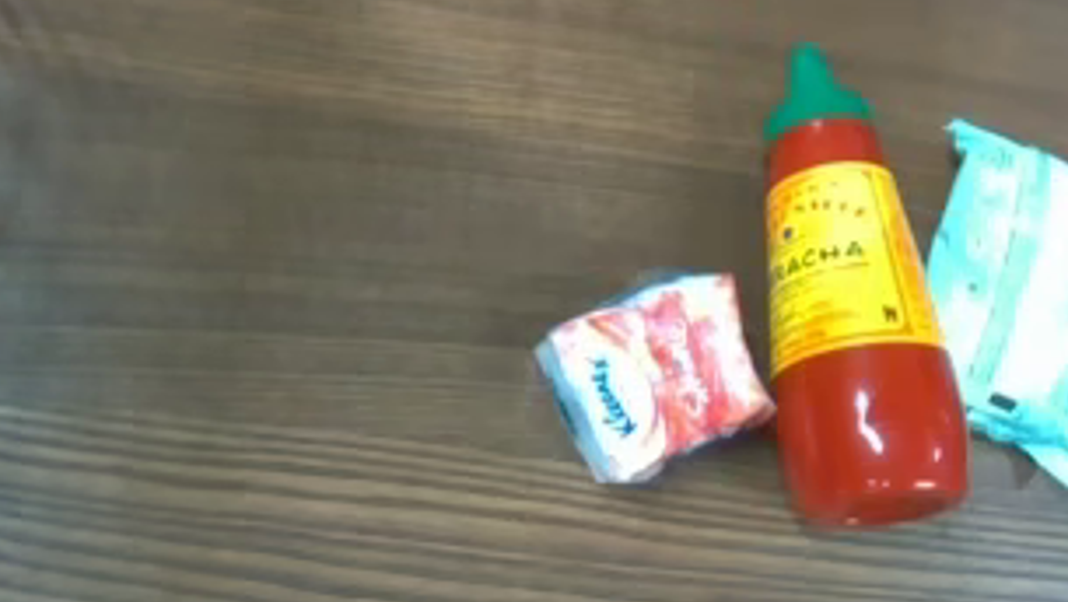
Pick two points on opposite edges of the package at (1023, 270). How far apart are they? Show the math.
Actual size ≈ 11.0 cm
Edges: (983, 431), (1052, 159)
Apparent size = √((1052 − 983)² + (431 − 159)²) = 281 px
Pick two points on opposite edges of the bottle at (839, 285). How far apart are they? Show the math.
Actual size ≈ 5.0 cm
Edges: (773, 292), (923, 278)
Apparent size = √((923 − 773)² + (292 − 278)²) = 151 px
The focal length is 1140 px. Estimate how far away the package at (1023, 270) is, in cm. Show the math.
Distance = focal length × actual size / apparent size = 1140 × 11.0 / 281 = 44.6 cm
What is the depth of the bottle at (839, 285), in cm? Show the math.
Distance = focal length × actual size / apparent size = 1140 × 5.0 / 151 = 37.7 cm
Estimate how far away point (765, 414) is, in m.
0.388
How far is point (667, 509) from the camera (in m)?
0.402
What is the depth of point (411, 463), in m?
0.389
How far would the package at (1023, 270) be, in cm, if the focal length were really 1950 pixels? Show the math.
Distance = focal length × actual size / apparent size = 1950 × 11.0 / 281 = 76.3 cm
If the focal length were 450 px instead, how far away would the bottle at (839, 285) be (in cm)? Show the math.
Distance = focal length × actual size / apparent size = 450 × 5.0 / 151 = 14.9 cm
